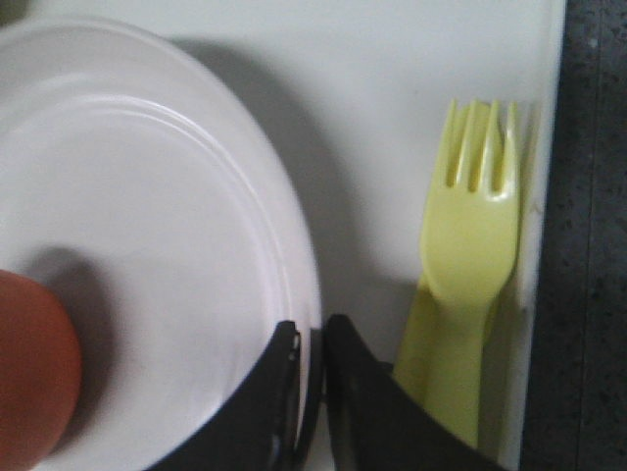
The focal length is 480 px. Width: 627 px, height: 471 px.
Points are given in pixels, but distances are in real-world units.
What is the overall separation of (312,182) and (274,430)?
9.5 cm

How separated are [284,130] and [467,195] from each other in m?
0.067

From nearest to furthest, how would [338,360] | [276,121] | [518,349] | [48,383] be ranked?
1. [338,360]
2. [518,349]
3. [48,383]
4. [276,121]

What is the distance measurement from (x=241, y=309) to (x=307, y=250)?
0.030 m

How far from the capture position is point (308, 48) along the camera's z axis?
0.562 feet

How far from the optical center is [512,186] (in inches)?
5.17

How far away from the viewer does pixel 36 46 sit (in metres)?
0.167

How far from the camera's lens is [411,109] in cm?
15.4

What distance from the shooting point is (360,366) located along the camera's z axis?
0.296 ft

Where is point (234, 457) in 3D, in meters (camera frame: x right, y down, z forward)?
(-0.010, 0.030, 0.063)

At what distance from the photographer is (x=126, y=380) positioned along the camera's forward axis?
0.161 m

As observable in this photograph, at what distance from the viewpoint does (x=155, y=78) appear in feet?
0.532

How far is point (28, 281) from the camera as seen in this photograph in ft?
0.532

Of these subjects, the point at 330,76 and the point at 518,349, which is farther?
the point at 330,76

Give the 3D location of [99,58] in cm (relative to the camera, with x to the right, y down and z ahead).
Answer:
(-7.2, -5.6, 16.6)

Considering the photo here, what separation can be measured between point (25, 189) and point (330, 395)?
147 mm

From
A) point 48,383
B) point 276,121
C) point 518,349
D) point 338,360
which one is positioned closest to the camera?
point 338,360

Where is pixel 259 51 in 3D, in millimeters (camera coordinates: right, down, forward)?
(-19, -63, 178)

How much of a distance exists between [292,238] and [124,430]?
0.084 metres

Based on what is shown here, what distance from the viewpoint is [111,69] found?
6.59 inches

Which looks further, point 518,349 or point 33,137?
point 33,137

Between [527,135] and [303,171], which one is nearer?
[527,135]

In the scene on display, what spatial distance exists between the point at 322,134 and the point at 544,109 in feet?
0.220
